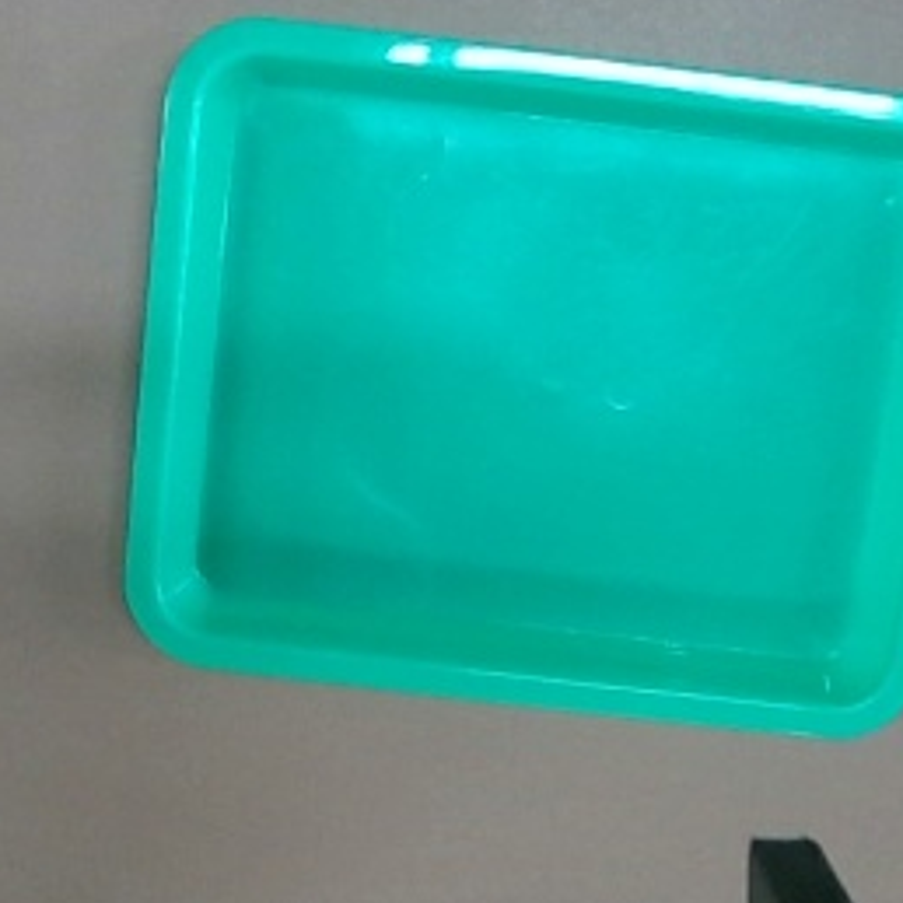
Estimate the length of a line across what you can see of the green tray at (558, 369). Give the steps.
Physical size ≈ 25.9 cm
Opposite edges: (520, 701), (598, 62)
Apparent size = √((598 - 520)² + (701 - 62)²) = 644 px
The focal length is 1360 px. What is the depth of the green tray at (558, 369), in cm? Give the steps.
Depth = focal length × physical size / apparent size = 1360 × 25.9 / 644 = 54.7 cm
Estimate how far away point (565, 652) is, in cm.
57.0
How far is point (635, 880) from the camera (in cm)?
59.6
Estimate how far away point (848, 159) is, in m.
0.550
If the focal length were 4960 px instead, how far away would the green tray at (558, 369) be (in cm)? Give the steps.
Depth = focal length × physical size / apparent size = 4960 × 25.9 / 644 = 199.5 cm
